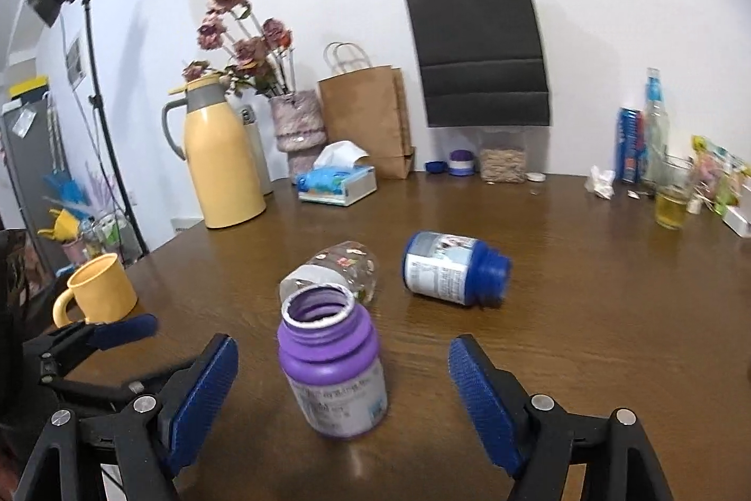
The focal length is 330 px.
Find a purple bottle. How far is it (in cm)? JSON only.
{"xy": [330, 366], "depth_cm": 16.8}
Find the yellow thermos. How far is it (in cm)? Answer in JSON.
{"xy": [222, 165], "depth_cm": 58.7}
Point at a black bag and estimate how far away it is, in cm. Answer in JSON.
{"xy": [481, 48], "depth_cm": 47.1}
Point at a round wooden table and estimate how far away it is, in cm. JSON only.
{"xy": [587, 313], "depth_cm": 24.5}
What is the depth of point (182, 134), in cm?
110.8
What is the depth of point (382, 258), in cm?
41.5
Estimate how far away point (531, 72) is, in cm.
44.0
